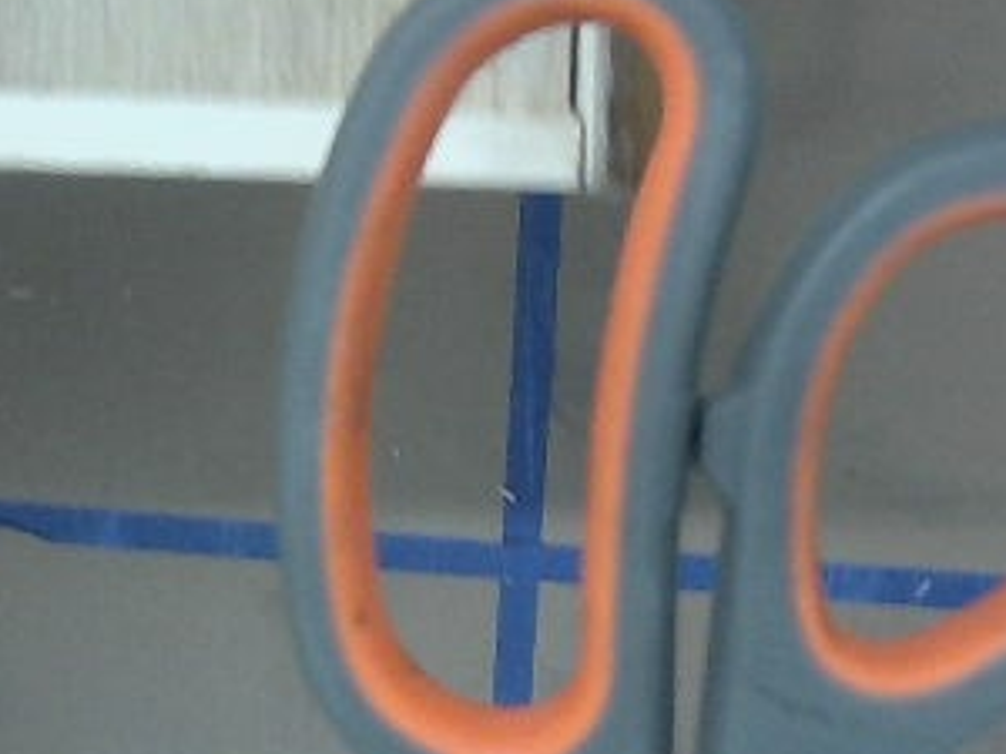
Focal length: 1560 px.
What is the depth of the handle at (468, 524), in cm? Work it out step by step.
Real size ≈ 3.6 cm
Edges: (282, 505), (672, 546)
Size in the image = √((672 − 282)² + (546 − 505)²) = 392 px
Depth = focal length × real size / size in the image = 1560 × 3.6 / 392 = 14.3 cm
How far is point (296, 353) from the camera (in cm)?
14.2
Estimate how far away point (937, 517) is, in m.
0.38
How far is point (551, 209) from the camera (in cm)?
36.4
